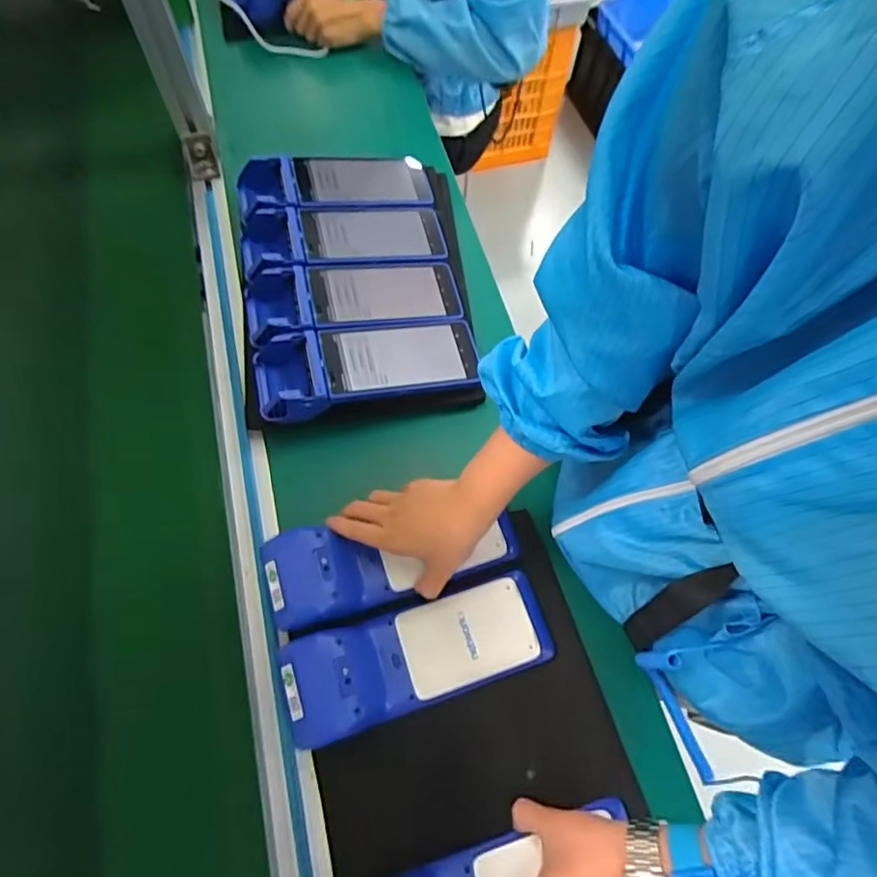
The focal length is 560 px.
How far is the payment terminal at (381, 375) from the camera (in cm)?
57.5
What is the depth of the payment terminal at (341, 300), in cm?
61.1
